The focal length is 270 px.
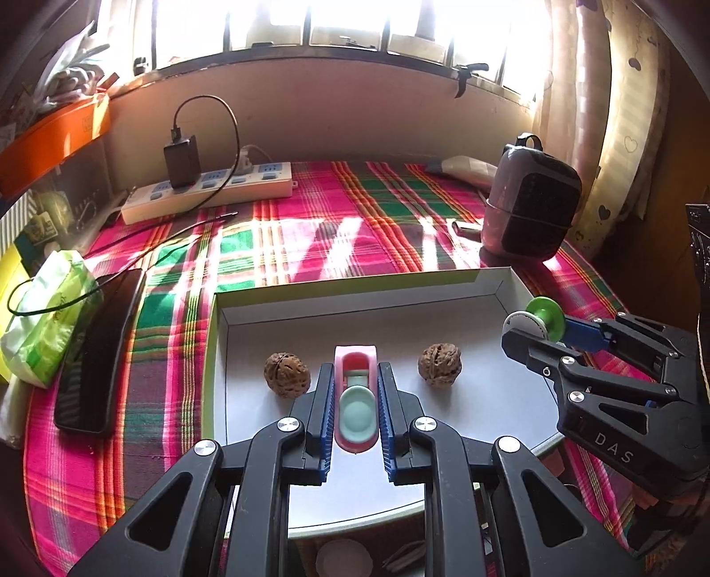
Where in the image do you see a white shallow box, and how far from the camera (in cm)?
(510, 284), 21.5 cm

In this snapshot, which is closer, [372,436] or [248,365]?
[372,436]

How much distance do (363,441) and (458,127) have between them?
1.956 feet

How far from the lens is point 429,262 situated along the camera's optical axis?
0.264 m

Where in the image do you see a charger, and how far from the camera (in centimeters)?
[182, 162], 26.8 centimeters

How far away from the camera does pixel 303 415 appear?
0.084 meters

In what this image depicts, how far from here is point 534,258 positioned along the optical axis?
0.274 meters

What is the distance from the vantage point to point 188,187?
29.5 cm

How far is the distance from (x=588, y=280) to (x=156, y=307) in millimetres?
526

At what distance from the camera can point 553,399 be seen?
167 mm

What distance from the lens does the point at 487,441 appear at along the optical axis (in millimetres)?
147

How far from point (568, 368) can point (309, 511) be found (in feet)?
0.488

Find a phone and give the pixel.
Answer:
(96, 351)

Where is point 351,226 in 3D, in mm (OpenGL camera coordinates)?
(-4, 83, -291)

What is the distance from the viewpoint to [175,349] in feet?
0.553

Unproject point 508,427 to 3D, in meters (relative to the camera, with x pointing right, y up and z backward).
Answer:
(0.106, -0.087, -0.153)

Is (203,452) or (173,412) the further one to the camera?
(173,412)

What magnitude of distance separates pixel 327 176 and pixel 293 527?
0.421m

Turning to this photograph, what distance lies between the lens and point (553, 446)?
0.121 meters

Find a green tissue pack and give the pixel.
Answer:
(40, 320)

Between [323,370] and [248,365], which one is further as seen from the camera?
[248,365]
